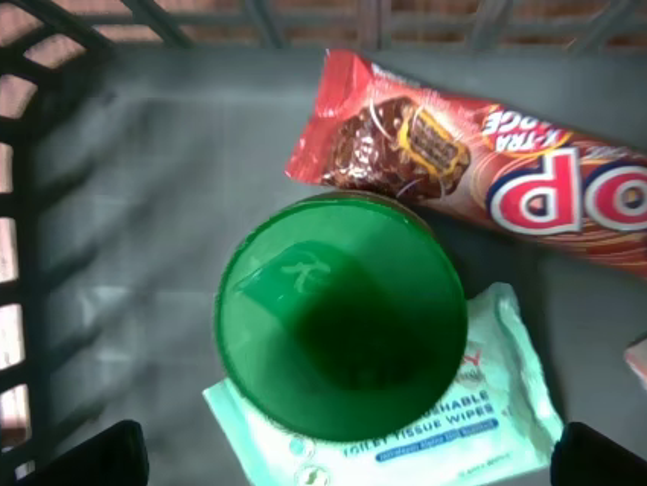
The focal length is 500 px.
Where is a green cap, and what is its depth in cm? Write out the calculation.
Location: (340, 306)
Endpoints: (285, 209), (395, 430)
Size in the image = √((395 - 285)² + (430 - 209)²) = 247 px
True size ≈ 6.5 cm
Depth = focal length × true size / size in the image = 500 × 6.5 / 247 = 13.2 cm
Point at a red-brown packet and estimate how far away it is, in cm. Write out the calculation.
Location: (414, 143)
Endpoints: (516, 234), (549, 123)
Size in the image = √((549 - 516)² + (234 - 123)²) = 116 px
True size ≈ 4.3 cm
Depth = focal length × true size / size in the image = 500 × 4.3 / 116 = 18.5 cm
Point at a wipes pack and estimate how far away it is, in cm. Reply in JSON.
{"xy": [331, 485], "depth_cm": 20.3}
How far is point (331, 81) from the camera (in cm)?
18.9
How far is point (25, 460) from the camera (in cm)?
21.4
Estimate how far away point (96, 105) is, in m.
0.205
